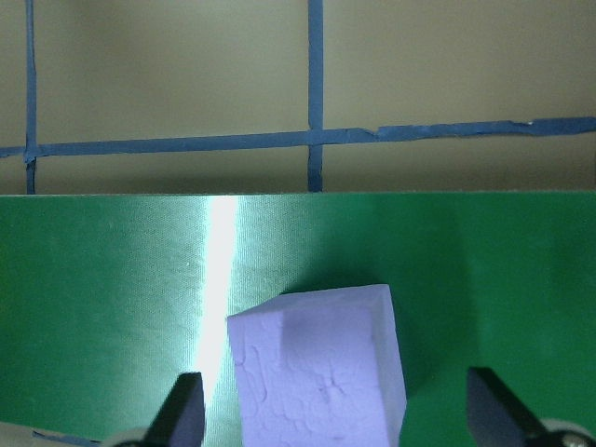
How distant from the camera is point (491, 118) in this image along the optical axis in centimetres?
26.0

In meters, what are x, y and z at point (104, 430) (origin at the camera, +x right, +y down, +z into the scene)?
(-0.119, 0.126, 0.259)

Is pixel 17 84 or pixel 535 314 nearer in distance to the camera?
pixel 535 314

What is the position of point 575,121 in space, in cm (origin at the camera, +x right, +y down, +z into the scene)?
(15.8, -5.8, 24.7)

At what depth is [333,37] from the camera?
0.28 m

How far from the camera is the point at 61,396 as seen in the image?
26.8 cm

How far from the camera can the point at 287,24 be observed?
29.3 cm

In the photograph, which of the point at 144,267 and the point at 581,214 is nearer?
the point at 581,214

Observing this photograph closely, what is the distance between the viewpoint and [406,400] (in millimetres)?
209

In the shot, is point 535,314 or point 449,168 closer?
point 535,314

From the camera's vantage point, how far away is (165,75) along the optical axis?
0.32 meters

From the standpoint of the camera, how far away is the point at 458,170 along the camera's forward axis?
0.27 metres

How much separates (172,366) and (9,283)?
12.9 centimetres

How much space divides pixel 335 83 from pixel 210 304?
0.16 m

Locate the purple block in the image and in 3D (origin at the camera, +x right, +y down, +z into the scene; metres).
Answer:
[321, 368], at (0.007, 0.055, 0.162)

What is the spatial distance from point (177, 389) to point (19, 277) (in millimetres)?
208

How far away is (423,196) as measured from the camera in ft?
0.68

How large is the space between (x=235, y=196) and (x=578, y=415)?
0.19 m
